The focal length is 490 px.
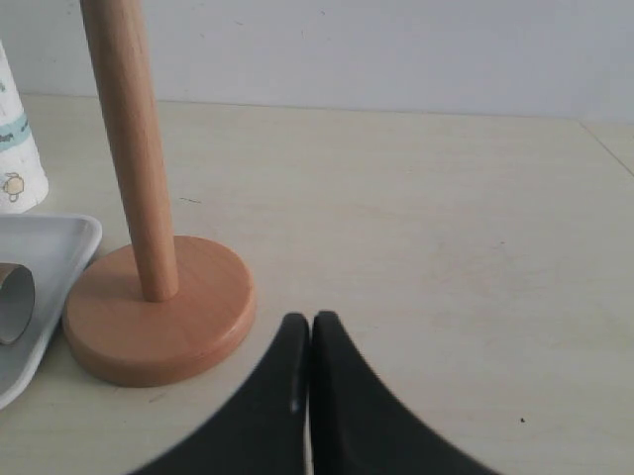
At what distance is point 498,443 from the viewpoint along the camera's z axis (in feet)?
0.927

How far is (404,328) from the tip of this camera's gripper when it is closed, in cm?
24.5

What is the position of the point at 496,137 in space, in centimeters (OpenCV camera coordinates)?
(22.8, -10.1, 61.7)

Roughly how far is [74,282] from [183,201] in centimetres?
14.4

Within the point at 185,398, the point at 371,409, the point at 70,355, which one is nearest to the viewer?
the point at 371,409

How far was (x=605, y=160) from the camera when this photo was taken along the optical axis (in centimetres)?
57.3

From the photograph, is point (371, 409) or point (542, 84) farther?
point (542, 84)

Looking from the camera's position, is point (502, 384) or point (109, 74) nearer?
point (109, 74)

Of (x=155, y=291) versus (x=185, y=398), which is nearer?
(x=185, y=398)

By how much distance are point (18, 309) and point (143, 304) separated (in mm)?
84

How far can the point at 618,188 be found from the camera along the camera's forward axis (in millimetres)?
523

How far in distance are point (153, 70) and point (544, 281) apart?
0.533 metres

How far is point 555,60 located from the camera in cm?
61.3

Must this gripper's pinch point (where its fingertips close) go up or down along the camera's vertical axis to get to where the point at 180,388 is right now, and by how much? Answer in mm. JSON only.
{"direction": "down", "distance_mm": 74}

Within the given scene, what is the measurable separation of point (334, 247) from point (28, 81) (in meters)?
0.510

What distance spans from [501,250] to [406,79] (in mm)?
299

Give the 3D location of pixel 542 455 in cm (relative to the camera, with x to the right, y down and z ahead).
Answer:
(12.8, 13.4, 27.7)

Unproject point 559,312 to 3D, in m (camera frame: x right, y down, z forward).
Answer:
(0.183, 0.071, 0.370)

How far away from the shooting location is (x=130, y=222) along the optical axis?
0.300 metres

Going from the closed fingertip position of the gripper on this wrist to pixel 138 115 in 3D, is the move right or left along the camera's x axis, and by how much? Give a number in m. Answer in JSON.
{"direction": "left", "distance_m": 0.093}

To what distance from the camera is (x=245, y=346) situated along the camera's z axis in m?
0.332

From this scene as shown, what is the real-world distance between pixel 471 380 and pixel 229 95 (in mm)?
491

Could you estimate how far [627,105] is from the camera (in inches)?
25.37

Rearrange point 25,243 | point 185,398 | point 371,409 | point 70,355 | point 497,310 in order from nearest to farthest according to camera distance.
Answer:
point 371,409
point 185,398
point 70,355
point 497,310
point 25,243

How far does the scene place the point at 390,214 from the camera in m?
0.468

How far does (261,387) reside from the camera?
82 mm

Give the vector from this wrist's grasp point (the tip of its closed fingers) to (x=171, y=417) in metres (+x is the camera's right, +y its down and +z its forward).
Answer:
(-0.084, 0.086, 0.169)
